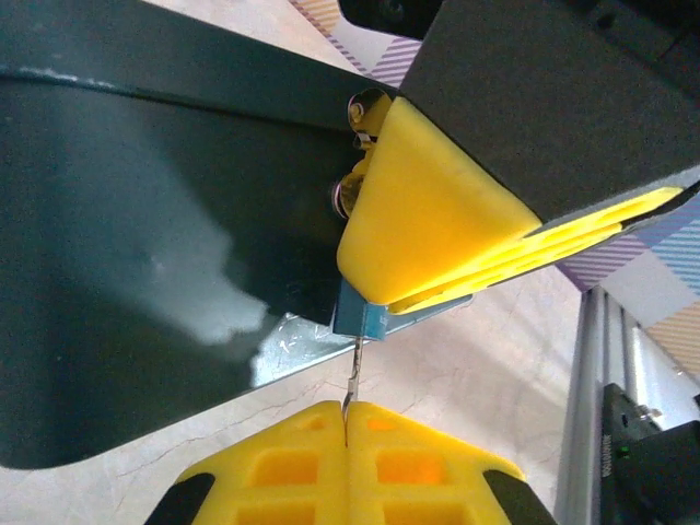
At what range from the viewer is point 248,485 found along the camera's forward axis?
2.45 inches

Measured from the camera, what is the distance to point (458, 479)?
0.06 meters

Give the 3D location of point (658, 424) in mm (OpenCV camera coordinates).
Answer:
(301, 154, 405)

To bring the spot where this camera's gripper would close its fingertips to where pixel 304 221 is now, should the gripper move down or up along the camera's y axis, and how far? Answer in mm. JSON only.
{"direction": "up", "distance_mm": 45}

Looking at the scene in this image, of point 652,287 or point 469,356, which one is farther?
point 652,287

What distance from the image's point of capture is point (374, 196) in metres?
0.08

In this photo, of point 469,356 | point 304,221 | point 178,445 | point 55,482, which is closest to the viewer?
point 304,221

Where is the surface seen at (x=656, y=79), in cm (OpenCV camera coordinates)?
(4.5, -2.6, 6.1)

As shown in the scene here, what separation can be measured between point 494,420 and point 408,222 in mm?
257

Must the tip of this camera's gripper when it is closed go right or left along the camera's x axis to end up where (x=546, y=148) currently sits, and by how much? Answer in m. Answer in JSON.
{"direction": "right", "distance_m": 0.030}

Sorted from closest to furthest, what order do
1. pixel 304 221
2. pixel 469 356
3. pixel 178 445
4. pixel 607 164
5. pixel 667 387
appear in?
pixel 607 164 < pixel 304 221 < pixel 178 445 < pixel 469 356 < pixel 667 387

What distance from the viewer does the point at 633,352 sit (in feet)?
1.65

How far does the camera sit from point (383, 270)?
0.279 feet

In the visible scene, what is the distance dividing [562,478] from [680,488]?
0.07m

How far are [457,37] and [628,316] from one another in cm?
62.4

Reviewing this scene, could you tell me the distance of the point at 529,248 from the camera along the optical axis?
0.08 metres

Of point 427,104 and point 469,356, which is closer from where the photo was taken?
point 427,104

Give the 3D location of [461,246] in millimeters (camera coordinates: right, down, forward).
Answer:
(19, -3, 71)

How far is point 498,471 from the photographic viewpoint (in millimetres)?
63

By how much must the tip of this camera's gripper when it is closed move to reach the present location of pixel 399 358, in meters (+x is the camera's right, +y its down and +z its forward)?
(0.035, 0.025, 0.181)

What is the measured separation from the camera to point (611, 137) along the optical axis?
61 mm

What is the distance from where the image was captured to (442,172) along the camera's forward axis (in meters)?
0.07

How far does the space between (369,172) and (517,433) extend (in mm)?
277

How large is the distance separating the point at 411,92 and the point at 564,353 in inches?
15.93

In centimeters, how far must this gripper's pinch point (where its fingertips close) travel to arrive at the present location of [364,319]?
2.3

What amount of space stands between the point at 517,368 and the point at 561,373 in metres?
0.07

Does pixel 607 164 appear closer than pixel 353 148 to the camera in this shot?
Yes
